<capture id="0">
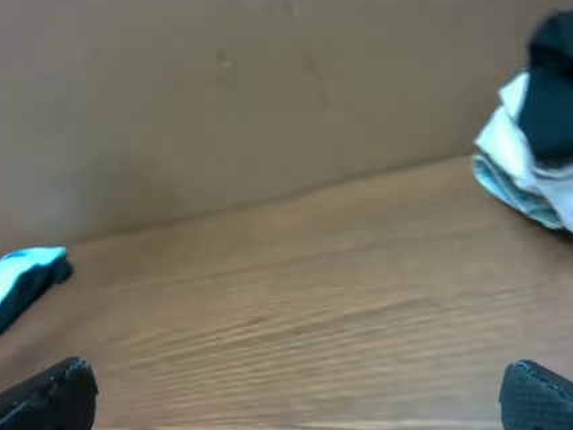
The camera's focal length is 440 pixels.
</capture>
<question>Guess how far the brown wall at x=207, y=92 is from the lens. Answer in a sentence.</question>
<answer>In camera coordinates, the brown wall at x=207, y=92 has a depth of 581 mm.</answer>
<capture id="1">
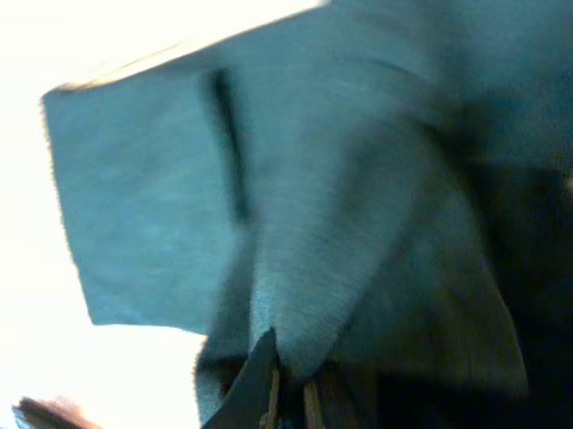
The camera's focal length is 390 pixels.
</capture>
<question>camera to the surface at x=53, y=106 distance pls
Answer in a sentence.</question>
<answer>The surface at x=53, y=106 lies at roughly 328 mm from the camera.</answer>
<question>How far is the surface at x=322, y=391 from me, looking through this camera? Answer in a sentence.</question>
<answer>Seen from the camera, the surface at x=322, y=391 lies at a depth of 64 mm.</answer>
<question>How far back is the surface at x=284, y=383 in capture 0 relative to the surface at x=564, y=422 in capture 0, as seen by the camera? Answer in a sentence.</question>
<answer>Relative to the surface at x=564, y=422 in capture 0, the surface at x=284, y=383 in capture 0 is further back by 300 mm.</answer>
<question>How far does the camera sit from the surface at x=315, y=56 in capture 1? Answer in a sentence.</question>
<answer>Seen from the camera, the surface at x=315, y=56 in capture 1 lies at a depth of 198 mm.</answer>
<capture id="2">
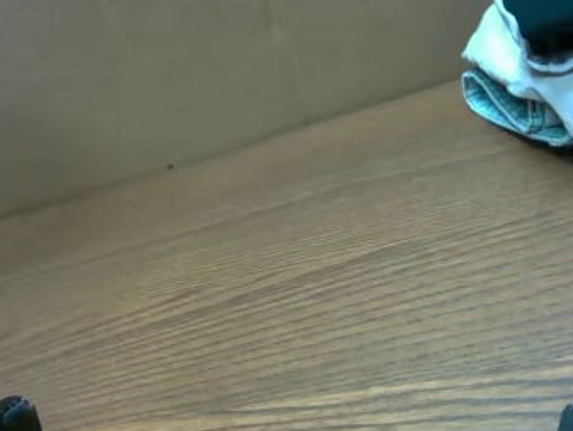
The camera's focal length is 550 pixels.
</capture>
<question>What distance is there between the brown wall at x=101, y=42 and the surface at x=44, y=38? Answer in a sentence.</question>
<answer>Measured in 3D, the distance from the brown wall at x=101, y=42 to the surface at x=44, y=38 is 60 mm.</answer>
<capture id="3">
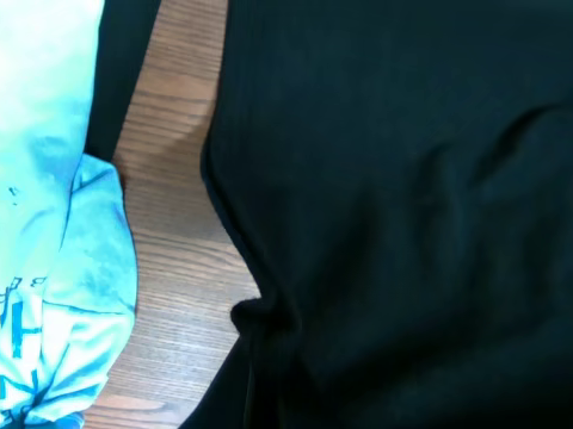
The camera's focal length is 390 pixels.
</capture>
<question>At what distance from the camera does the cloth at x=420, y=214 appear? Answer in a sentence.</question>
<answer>The cloth at x=420, y=214 has a depth from the camera of 299 mm.</answer>
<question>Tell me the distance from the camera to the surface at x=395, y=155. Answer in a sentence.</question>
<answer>The camera's distance to the surface at x=395, y=155 comes out to 296 mm.</answer>
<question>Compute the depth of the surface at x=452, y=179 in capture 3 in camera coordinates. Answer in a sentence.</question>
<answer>Relative to the camera, the surface at x=452, y=179 in capture 3 sits at a depth of 299 mm.</answer>
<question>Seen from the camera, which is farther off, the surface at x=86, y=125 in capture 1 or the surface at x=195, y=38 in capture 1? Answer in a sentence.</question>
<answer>Between the surface at x=195, y=38 in capture 1 and the surface at x=86, y=125 in capture 1, the one that lies farther from the camera is the surface at x=86, y=125 in capture 1.</answer>
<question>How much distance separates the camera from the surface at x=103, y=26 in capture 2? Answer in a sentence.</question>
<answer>The estimated depth of the surface at x=103, y=26 in capture 2 from the camera is 571 mm.</answer>
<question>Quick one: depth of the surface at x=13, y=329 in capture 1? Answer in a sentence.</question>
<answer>The surface at x=13, y=329 in capture 1 is at a depth of 528 mm.</answer>
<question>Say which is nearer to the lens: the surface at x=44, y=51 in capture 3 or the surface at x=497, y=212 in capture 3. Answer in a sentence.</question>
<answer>The surface at x=44, y=51 in capture 3 and the surface at x=497, y=212 in capture 3 differ in depth, and the closer of them is the surface at x=44, y=51 in capture 3.</answer>
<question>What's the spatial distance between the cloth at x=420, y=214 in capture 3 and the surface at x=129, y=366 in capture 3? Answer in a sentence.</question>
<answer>The distance separating the cloth at x=420, y=214 in capture 3 and the surface at x=129, y=366 in capture 3 is roughly 278 mm.</answer>
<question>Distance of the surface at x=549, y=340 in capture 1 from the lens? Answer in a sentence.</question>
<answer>In camera coordinates, the surface at x=549, y=340 in capture 1 has a depth of 179 mm.</answer>
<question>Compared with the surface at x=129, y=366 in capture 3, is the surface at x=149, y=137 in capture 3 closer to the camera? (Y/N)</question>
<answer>Y</answer>
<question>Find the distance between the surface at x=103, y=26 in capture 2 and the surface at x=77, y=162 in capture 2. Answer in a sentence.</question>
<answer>distance from the surface at x=103, y=26 in capture 2 to the surface at x=77, y=162 in capture 2 is roughly 186 mm</answer>
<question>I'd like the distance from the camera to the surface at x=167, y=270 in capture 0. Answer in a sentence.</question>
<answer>The surface at x=167, y=270 in capture 0 appears at a camera distance of 614 mm.</answer>
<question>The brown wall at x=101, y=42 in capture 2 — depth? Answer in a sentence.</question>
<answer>The z-distance from the camera to the brown wall at x=101, y=42 in capture 2 is 582 mm.</answer>
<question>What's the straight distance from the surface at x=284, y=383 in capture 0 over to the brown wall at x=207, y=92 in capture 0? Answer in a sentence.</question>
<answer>The Euclidean distance from the surface at x=284, y=383 in capture 0 to the brown wall at x=207, y=92 in capture 0 measures 385 mm.</answer>
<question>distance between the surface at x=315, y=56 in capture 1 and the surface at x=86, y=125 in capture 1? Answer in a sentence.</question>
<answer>The segment joining the surface at x=315, y=56 in capture 1 and the surface at x=86, y=125 in capture 1 has a length of 211 mm.</answer>
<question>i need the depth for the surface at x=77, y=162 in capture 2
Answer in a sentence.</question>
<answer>In camera coordinates, the surface at x=77, y=162 in capture 2 has a depth of 686 mm.</answer>
